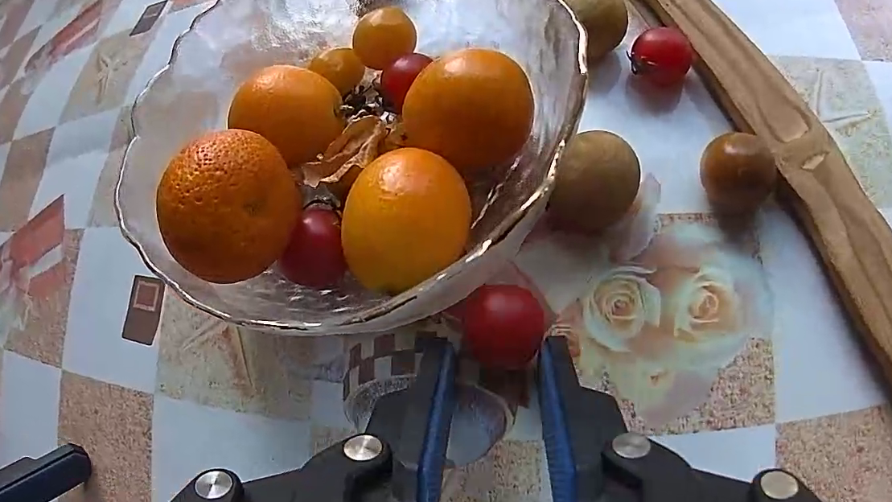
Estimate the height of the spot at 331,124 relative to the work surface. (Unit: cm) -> 2.2 centimeters
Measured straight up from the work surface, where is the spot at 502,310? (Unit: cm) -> 1.7 centimeters
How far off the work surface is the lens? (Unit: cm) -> 13.2 centimeters
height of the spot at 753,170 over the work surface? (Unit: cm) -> 1.7 centimeters
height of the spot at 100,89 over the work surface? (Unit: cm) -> 0.0 centimeters
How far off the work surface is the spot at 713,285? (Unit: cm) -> 0.0 centimeters
